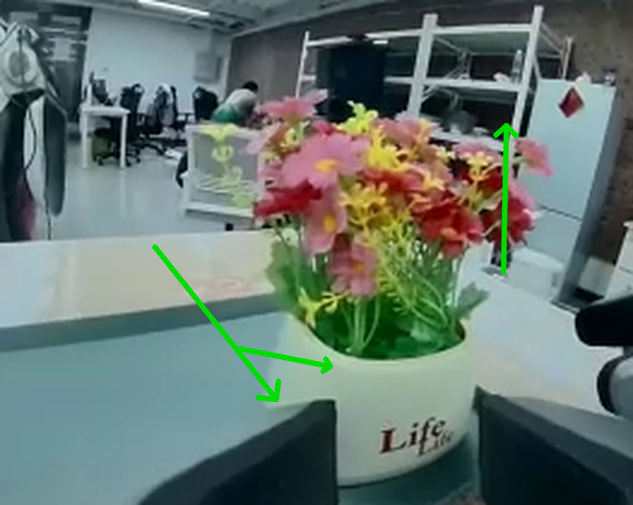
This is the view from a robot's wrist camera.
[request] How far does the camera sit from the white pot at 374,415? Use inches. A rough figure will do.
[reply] 6 inches
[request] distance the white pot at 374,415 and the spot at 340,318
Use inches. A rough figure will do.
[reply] 2 inches
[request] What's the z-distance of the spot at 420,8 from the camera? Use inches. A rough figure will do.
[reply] 122 inches
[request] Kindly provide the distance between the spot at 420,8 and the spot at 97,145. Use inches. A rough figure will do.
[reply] 166 inches
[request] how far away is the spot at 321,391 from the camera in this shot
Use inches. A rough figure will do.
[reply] 6 inches
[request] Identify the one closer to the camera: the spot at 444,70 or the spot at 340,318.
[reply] the spot at 340,318
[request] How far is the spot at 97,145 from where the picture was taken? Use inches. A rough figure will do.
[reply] 172 inches
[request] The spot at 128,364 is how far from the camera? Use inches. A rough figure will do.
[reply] 9 inches
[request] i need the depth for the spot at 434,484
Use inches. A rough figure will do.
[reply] 7 inches
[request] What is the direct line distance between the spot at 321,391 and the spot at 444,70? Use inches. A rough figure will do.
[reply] 133 inches
